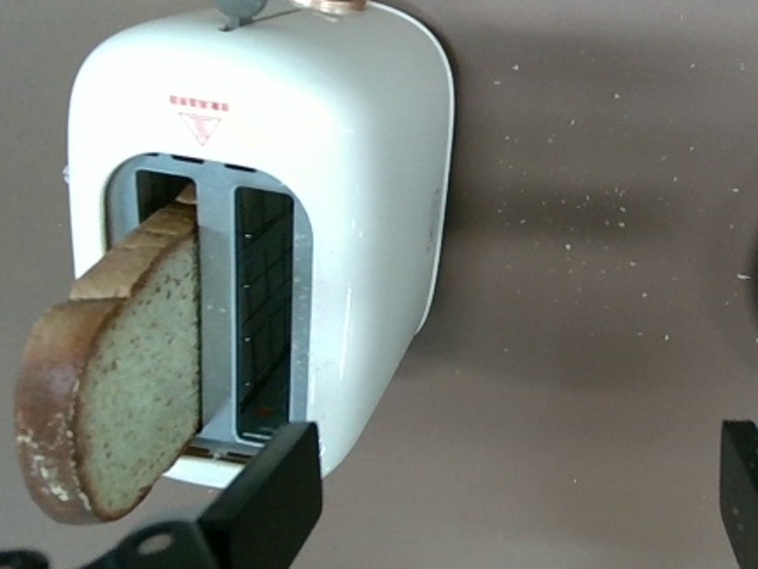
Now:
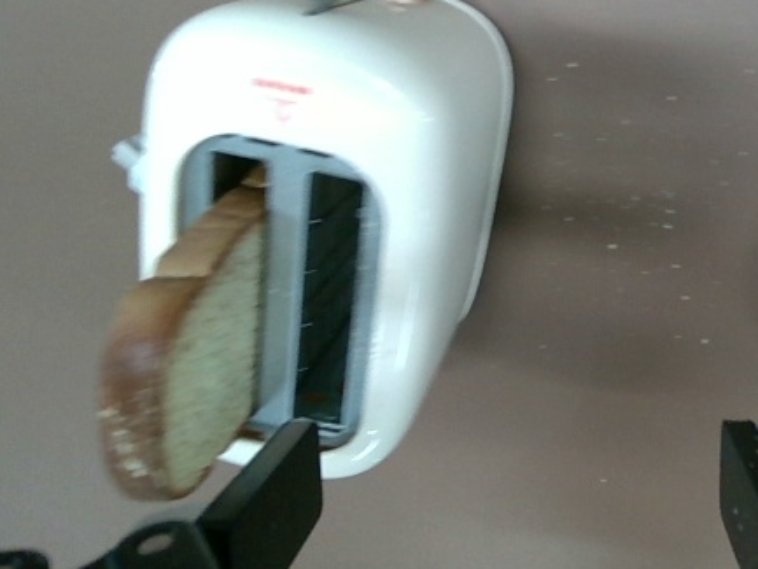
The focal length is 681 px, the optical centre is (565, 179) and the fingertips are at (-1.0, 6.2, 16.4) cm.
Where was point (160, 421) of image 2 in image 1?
[81, 444]
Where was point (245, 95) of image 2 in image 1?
[163, 113]
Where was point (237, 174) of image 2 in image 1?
[171, 191]
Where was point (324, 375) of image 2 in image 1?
[275, 389]
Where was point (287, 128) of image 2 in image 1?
[208, 145]
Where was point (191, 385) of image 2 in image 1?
[117, 406]
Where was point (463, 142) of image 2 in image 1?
[395, 152]
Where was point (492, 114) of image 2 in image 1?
[433, 121]
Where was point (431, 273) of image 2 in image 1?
[368, 285]
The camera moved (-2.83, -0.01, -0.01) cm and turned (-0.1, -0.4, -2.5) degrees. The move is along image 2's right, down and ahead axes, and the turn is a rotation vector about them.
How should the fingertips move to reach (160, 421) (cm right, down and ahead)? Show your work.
Match in image 1: (81, 444)
Lens distortion: small
Corrected for the turn = (81, 444) rotated by (0.1, 0.4, 2.5) degrees = (77, 420)
Shift in x = 77 - 160 = -83 px
Pixels from centre = 77 - 565 = -488 px
Depth = (focal length × move right - pixels from centre × move ahead) / shift = (681 × (-2.83) - (-488) × (-0.01)) / (-83) = (-1927.23 - 4.88) / (-83) = -1932.11 / (-83) = 23.3 cm
Right of the camera ≈ -14.1 cm
Down from the camera ≈ 8.4 cm
Offset = (right, down, depth) - fingertips = (-14.1, 8.4, 23.3) - (-1.0, 6.2, 16.4) = (-13.1, 2.2, 6.9) cm
Is that point where the fingertips would close? no
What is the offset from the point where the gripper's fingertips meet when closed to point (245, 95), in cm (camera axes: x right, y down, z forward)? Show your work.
Match in image 1: (163, 113)
Lens distortion: small
Corrected for the turn = (163, 113) rotated by (0.1, 0.4, 2.5) degrees = (173, 95)
Shift in x = 173 - 245 = -72 px
Pixels from centre = 173 - 565 = -392 px
Depth = (focal length × move right - pixels from centre × move ahead) / shift = (681 × (-2.83) - (-392) × (-0.01)) / (-72) = (-1927.23 - 3.92) / (-72) = -1931.15 / (-72) = 26.8 cm
Right of the camera = (x - centre x) × depth / focal length = (245 - 565) × 26.8 / 681 = -12.6 cm
Down from the camera = (y - centre y) × depth / focal length = (95 - 179) × 26.8 / 681 = -3.3 cm
Offset = (right, down, depth) - fingertips = (-12.6, -3.3, 26.8) - (-1.0, 6.2, 16.4) = (-11.6, -9.5, 10.4) cm
Is that point where the fingertips would close? no
